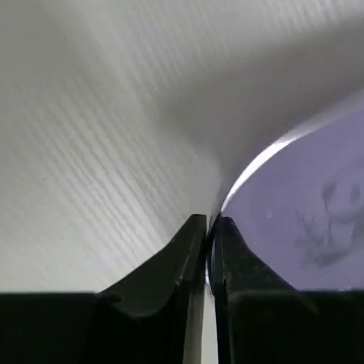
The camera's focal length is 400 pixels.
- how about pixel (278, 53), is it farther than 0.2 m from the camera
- No.
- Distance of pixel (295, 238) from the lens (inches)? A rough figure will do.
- Looks like 7 in.
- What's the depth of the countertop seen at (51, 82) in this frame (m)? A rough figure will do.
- The countertop seen at (51, 82) sits about 0.15 m away.
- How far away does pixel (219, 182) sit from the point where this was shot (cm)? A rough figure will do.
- Its depth is about 18 cm.
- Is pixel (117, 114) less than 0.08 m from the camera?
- No.
